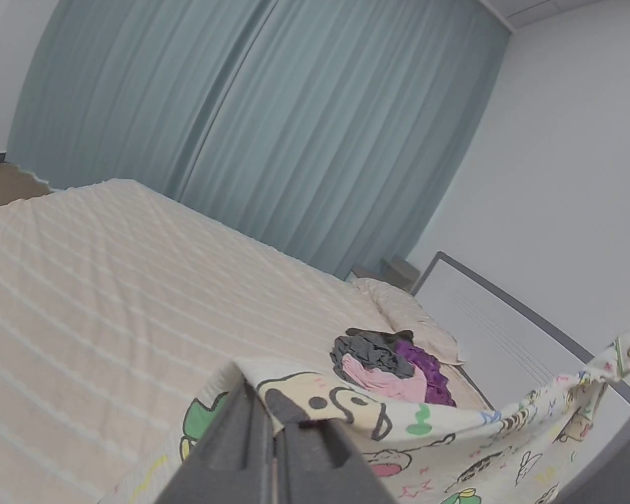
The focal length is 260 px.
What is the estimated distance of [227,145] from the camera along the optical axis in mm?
1518

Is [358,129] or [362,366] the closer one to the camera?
[362,366]

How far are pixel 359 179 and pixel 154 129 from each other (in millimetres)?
1411

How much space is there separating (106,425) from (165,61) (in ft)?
6.112

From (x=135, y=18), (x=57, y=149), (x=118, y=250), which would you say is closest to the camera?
(x=118, y=250)

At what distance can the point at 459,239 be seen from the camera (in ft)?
5.458

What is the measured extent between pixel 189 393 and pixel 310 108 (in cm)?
164.3

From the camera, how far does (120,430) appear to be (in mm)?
288

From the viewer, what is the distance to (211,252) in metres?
1.016

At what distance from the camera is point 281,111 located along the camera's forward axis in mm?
1513

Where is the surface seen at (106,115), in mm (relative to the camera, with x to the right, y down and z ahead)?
(-1354, -902, 1254)

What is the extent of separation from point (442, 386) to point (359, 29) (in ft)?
6.621

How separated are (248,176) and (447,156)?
4.902 feet

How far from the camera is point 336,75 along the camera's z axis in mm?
1494

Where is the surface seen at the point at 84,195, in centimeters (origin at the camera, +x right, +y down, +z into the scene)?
(-92.7, -22.0, 79.4)

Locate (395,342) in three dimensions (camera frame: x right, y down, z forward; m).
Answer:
(0.305, 0.339, 0.955)

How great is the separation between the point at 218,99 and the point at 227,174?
486 mm

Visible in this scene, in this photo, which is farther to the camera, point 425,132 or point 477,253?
point 425,132

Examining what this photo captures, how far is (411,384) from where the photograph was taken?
2.494ft

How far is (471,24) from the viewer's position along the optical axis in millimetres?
1514

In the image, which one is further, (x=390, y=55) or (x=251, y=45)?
(x=390, y=55)

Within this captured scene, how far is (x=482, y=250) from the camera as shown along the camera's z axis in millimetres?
1456

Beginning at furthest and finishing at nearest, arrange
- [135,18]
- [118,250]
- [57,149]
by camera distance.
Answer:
[57,149]
[135,18]
[118,250]
